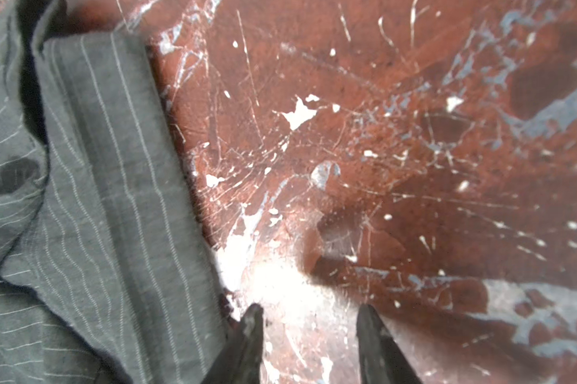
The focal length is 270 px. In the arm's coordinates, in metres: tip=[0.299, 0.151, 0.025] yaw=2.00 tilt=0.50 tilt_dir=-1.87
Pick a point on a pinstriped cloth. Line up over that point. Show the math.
Pinstriped cloth: pixel (77, 309)
Spot straight below the gripper: (319, 289)
Error right in the image ≈ -0.137 m
Error up in the image ≈ -0.033 m
Image right, in the arm's axes = (cos(yaw), sin(yaw)) = (cos(2.00), sin(2.00)) = (-0.416, 0.909)
Image up, in the arm's axes = (-sin(yaw), cos(yaw)) = (-0.909, -0.416)
Move = error right × image right + error up × image up = -0.137 × (-0.416, 0.909) + (-0.033) × (-0.909, -0.416) = (0.087, -0.111) m
Goal = tip + move = (0.299, 0.151) + (0.087, -0.111) = (0.386, 0.040) m
Distance to move = √(0.087² + (-0.111)²) = 0.141 m
Lined up to begin with (within 0.02 m)? 0.141 ≥ 0.02, so no
